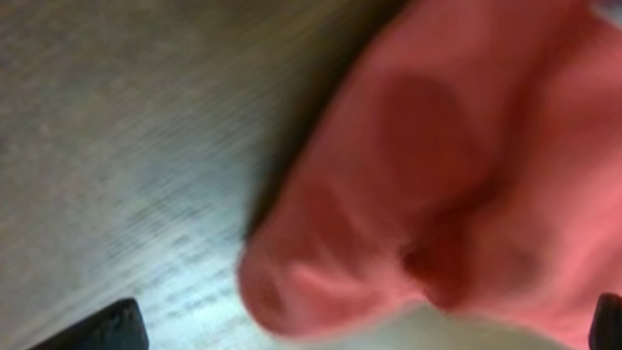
Tell me the sideways offset of the red fabric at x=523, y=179 relative to the end effector.
[a] 4 centimeters right
[b] 4 centimeters left

a

Teleop check — nudging the hand 2.5 centimeters forward, would it still be short of the red fabric?
[a] No
[b] Yes

b

